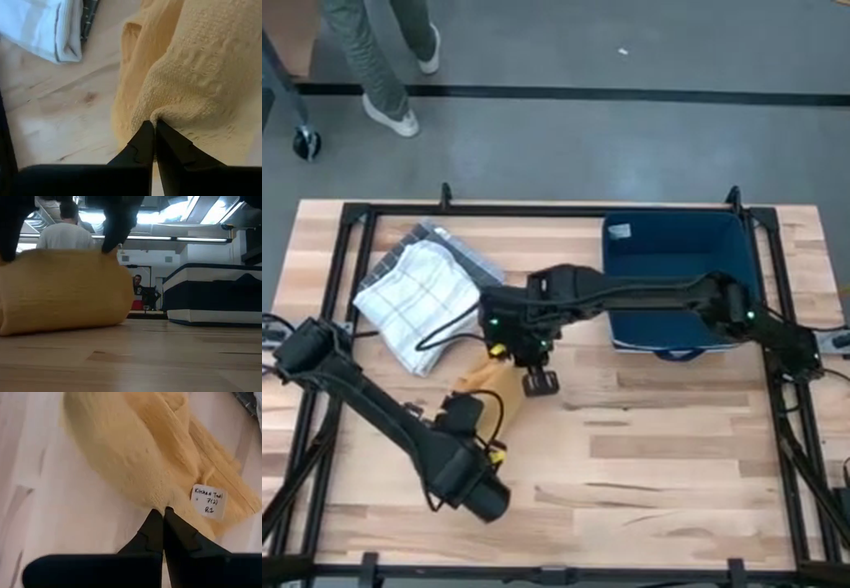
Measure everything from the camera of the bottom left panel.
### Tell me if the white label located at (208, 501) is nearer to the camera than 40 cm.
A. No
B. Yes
B

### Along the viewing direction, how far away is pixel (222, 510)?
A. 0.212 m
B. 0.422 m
A

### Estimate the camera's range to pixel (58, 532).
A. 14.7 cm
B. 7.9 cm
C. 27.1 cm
C

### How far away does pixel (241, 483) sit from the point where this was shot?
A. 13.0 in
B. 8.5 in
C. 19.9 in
B

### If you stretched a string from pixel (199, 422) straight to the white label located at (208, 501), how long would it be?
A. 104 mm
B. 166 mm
A

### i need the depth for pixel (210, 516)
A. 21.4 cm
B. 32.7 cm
A

